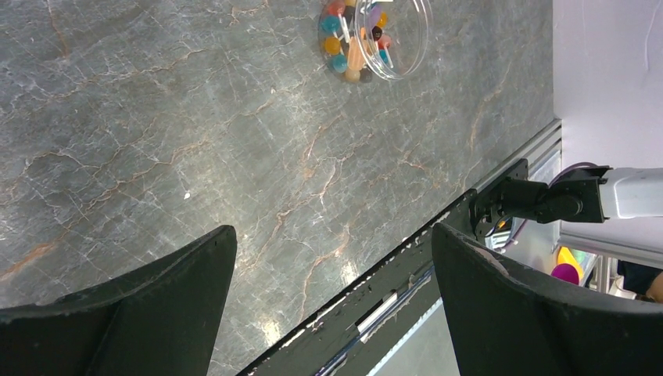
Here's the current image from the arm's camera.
From the lens, the spot at pixel (x=330, y=155) is about 32.2 centimeters away.
The photo places the spot at pixel (x=84, y=56) at a depth of 19.3 centimeters.
In this photo, of the spot at pixel (x=434, y=74) and the spot at pixel (x=297, y=182), the one closer to the camera is the spot at pixel (x=297, y=182).
Comparing how far the spot at pixel (x=150, y=332) and the spot at pixel (x=434, y=72) are from the camera, the farther is the spot at pixel (x=434, y=72).
